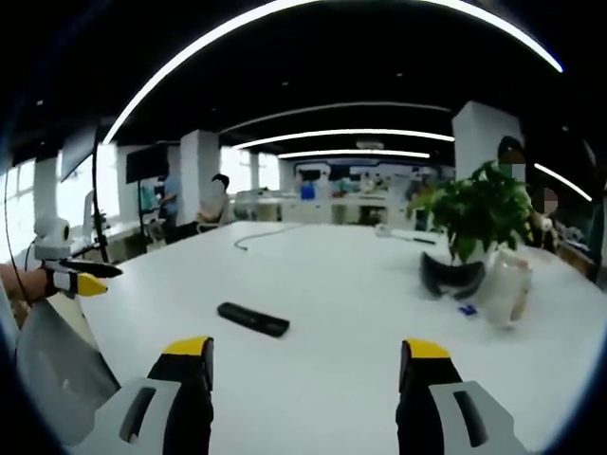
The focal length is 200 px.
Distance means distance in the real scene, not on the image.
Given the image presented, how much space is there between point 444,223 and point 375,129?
15.001ft

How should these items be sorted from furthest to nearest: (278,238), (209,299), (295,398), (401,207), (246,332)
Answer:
(401,207)
(278,238)
(209,299)
(246,332)
(295,398)

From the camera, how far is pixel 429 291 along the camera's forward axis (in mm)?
411

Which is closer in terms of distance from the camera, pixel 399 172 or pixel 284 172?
pixel 399 172

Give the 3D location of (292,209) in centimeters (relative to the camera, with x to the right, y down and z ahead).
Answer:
(-17.8, -54.2, 301.2)

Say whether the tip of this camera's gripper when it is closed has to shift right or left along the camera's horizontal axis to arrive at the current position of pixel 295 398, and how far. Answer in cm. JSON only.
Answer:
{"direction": "left", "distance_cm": 2.2}

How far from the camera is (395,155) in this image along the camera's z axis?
5074 mm

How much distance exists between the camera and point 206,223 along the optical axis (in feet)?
7.268

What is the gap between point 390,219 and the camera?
2.489 m

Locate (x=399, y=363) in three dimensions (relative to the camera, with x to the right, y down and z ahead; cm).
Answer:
(13.8, 17.2, 23.1)

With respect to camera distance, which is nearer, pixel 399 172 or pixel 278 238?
pixel 278 238

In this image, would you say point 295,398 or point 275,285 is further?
point 275,285

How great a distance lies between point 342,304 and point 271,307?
14.6 cm

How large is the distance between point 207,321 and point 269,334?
13.3 cm

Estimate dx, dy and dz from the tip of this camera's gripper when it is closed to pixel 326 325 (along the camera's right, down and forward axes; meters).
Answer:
(0.028, 0.088, 0.208)

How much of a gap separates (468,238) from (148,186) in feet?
8.242

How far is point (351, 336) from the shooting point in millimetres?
302

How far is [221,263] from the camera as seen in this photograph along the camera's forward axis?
2.074ft

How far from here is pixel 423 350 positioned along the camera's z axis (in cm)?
8.5

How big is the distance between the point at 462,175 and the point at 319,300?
137.91 inches

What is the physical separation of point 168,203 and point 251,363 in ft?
9.253

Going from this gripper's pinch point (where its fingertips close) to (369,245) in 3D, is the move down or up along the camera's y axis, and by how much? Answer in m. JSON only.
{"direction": "up", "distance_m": 0.051}

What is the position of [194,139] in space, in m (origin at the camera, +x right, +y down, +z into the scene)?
(-2.274, -2.187, 3.312)

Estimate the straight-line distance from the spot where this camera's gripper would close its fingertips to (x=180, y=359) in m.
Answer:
0.090

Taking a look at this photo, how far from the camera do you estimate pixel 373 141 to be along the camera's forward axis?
5.088 meters

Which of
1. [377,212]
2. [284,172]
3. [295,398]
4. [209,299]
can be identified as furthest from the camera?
[284,172]

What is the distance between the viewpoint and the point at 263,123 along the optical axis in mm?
4117
